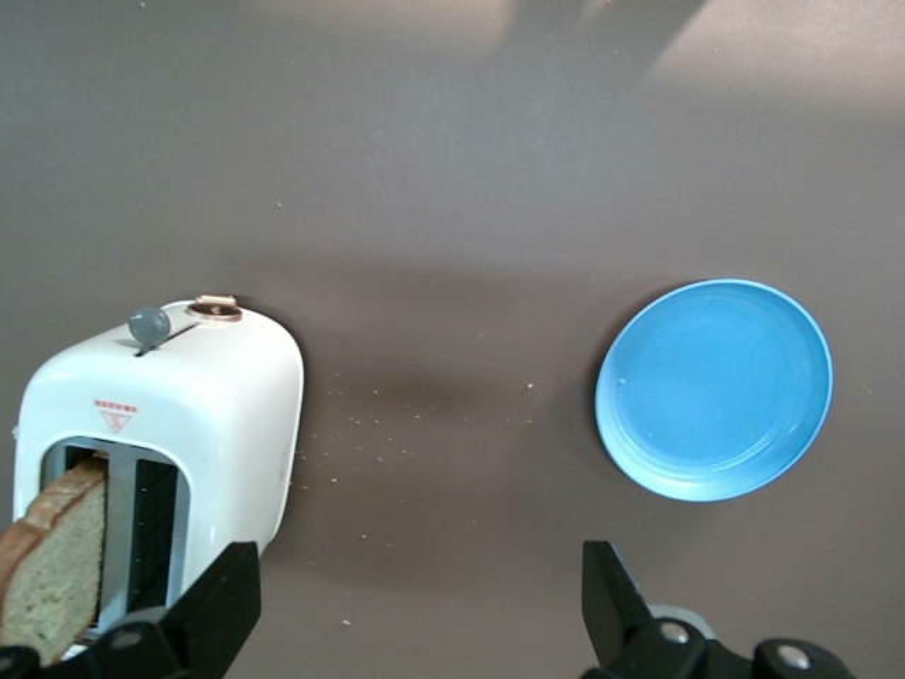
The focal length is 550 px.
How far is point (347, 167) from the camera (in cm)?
43.5
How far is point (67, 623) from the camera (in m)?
0.323
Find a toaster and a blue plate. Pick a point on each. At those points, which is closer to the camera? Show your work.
Toaster: pixel (171, 446), depth ≈ 31.7 cm
Blue plate: pixel (714, 389), depth ≈ 47.8 cm
Compare the depths: 31.7 < 47.8
Closer to the camera: toaster
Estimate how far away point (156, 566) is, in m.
0.375
